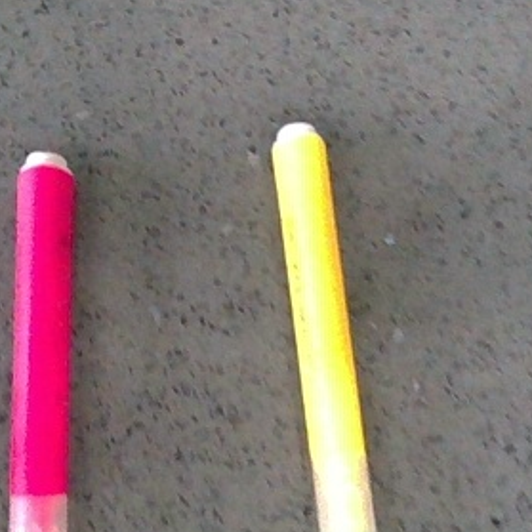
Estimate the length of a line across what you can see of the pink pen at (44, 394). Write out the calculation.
Actual span: about 1.5 cm
Edges: (11, 394), (68, 395)
Span in pixels = sqrt((68 - 11)^2 + (395 - 394)^2) = 57 px
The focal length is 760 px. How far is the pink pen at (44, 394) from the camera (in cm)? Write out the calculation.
Distance = focal length * actual span / span in pixels = 760 * 1.5 / 57 = 20.0 cm
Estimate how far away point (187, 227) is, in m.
0.223
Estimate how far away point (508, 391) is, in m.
0.216
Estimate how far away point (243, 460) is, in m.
0.211
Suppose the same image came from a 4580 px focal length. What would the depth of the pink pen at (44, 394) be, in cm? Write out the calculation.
Distance = focal length * actual span / span in pixels = 4580 * 1.5 / 57 = 120.5 cm
